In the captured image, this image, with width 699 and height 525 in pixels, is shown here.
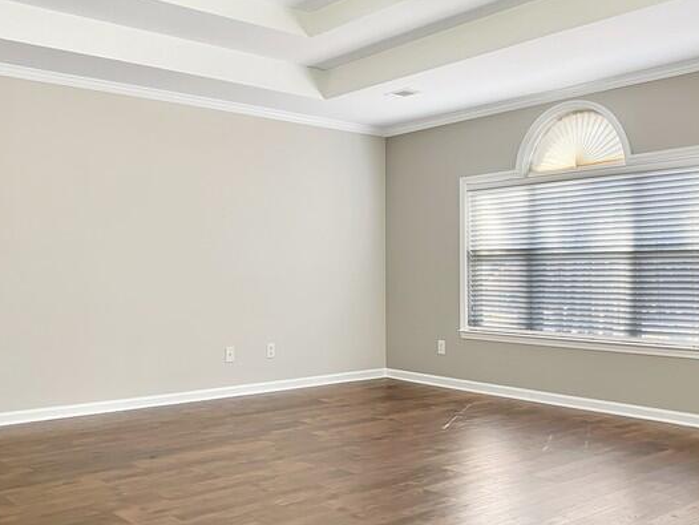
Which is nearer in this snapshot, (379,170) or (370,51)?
(370,51)

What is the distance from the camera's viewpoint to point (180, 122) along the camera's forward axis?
608 cm

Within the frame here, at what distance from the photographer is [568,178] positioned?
235 inches

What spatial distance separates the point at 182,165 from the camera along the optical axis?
6089 millimetres

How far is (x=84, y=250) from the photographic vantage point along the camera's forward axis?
219 inches

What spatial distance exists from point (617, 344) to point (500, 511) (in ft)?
8.78

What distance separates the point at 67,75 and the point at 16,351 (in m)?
2.03

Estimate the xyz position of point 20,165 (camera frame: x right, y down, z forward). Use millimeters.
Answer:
(-2347, -693, 5282)

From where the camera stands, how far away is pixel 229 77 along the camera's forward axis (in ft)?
18.1

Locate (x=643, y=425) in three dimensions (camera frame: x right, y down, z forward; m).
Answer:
(2.03, 1.13, 5.13)

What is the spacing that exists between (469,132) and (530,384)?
2.30 metres

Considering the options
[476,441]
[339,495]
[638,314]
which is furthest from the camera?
[638,314]

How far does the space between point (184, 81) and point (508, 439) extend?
346 cm

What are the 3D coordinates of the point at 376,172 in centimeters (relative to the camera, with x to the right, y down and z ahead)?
(28, -92, 750)

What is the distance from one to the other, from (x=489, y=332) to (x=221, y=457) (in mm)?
3056

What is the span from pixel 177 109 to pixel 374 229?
2.36 meters

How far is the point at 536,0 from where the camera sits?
4551 mm

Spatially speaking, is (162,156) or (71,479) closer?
(71,479)

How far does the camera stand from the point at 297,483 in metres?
3.75

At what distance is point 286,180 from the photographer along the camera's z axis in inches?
267

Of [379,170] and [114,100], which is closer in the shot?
[114,100]

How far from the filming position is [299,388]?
22.1ft

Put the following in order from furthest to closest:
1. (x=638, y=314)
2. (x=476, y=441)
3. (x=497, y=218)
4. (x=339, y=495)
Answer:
(x=497, y=218), (x=638, y=314), (x=476, y=441), (x=339, y=495)
